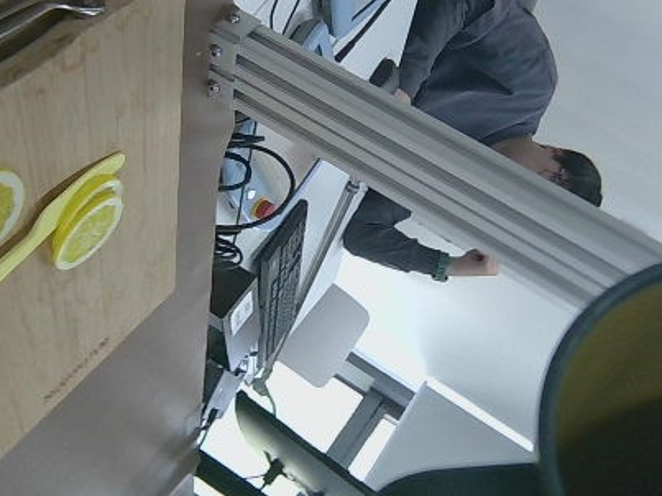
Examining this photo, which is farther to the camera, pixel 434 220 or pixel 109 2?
pixel 434 220

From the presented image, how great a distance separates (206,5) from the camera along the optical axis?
50.8cm

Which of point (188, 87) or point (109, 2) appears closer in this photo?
point (109, 2)

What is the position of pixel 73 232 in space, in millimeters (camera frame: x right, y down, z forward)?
(-158, -10, 468)

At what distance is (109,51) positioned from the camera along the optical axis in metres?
0.42

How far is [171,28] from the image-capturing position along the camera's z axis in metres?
0.46

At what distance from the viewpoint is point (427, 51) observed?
1442 millimetres

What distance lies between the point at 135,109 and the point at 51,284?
0.423ft

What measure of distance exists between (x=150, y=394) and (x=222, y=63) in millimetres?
436

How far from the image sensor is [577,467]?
187 millimetres

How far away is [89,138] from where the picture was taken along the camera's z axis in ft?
1.48

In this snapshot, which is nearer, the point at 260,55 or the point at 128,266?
the point at 260,55

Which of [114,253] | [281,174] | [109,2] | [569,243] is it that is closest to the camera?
[109,2]

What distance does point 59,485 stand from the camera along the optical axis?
0.74 metres

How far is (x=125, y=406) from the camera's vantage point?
0.79 metres

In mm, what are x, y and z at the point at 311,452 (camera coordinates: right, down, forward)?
(-27, 283, 1065)

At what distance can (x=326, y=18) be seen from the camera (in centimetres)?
93.9

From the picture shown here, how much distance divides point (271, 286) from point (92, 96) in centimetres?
90.4

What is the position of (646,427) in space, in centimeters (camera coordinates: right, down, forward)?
(7.5, 4.3, 18.1)

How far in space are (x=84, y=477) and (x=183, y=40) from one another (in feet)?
1.67

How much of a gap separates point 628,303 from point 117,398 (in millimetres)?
672

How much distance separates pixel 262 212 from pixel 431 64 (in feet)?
2.01

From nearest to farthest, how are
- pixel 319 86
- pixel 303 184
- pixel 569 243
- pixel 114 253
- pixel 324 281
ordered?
pixel 569 243 < pixel 319 86 < pixel 114 253 < pixel 303 184 < pixel 324 281
